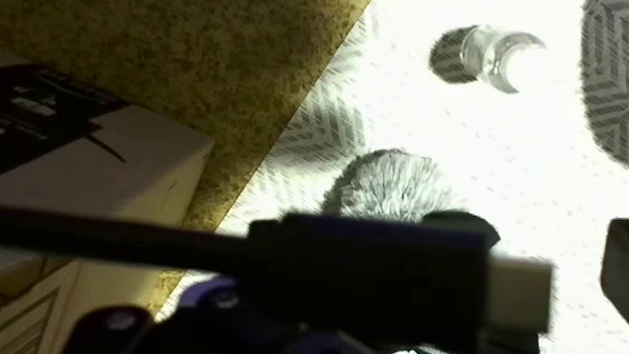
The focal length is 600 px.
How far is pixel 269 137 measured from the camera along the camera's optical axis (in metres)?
0.416

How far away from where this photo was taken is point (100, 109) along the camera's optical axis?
370 millimetres

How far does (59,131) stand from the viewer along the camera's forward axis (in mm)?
307

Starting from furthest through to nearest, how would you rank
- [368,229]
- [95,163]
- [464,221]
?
1. [464,221]
2. [95,163]
3. [368,229]

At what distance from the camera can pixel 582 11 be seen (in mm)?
382

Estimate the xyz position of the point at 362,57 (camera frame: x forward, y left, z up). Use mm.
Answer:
(397, -32, 79)

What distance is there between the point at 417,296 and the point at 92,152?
223 mm

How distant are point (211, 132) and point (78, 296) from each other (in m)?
0.177

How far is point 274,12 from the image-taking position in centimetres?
39.4

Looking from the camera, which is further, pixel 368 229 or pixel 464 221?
pixel 464 221

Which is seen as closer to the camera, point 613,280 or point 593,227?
point 613,280

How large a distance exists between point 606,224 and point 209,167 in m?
0.283

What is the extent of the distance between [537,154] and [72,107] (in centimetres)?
29.9

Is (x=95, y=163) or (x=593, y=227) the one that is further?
(x=593, y=227)

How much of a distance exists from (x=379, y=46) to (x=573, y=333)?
255 millimetres

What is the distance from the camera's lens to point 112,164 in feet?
0.958

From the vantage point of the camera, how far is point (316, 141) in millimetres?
413

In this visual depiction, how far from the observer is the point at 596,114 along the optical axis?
39.8cm

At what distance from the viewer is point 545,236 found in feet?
1.381

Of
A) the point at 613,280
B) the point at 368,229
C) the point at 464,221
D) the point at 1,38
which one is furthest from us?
the point at 1,38

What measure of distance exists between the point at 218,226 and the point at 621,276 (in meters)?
0.321

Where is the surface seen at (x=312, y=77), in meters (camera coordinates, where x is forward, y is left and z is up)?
(0.403, 0.001, 0.067)

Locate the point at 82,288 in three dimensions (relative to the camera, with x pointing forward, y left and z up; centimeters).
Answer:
(26.9, 10.3, -4.9)
